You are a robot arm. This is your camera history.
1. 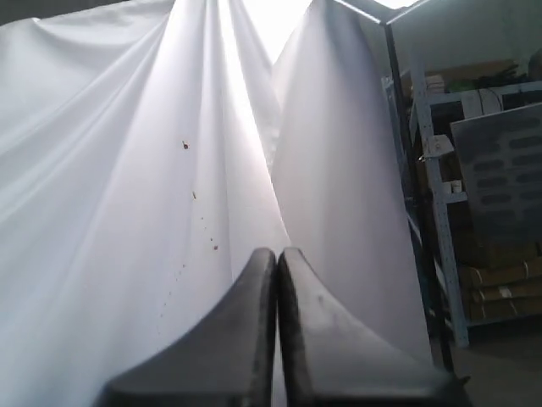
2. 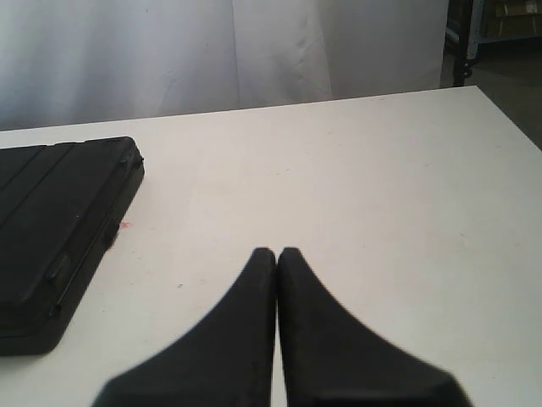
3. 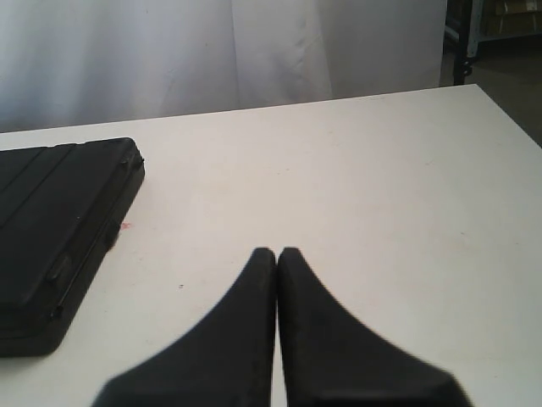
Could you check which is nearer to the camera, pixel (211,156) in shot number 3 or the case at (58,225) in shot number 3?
Looks like the case at (58,225) in shot number 3.

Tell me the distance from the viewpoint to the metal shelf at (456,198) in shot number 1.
I'd estimate 2.683 m.

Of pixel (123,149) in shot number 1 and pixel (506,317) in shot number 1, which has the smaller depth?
It's pixel (123,149) in shot number 1.

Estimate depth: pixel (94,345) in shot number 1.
Close to 0.869 m.

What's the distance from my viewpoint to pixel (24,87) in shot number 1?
0.842 m from the camera.

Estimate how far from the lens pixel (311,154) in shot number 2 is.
Close to 0.541 m.

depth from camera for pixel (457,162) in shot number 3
It's about 0.482 m away.

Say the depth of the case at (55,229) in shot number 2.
Close to 0.367 m.

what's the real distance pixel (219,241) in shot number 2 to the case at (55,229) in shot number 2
~0.146 m

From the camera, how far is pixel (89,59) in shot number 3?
Approximately 0.821 m.

